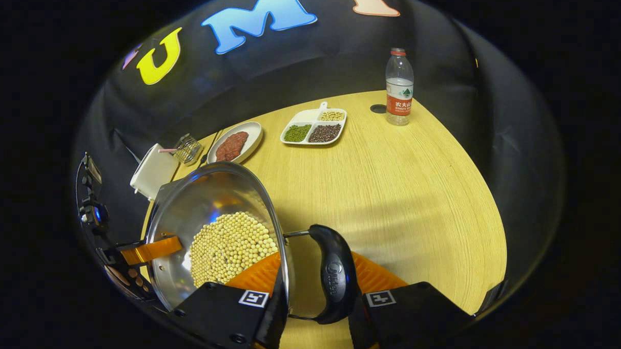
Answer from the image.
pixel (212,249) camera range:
18.6 centimeters
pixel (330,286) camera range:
7.3 centimeters
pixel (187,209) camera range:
20.5 centimeters
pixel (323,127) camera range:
40.4 centimeters
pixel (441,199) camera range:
21.0 centimeters
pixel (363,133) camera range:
36.4 centimeters
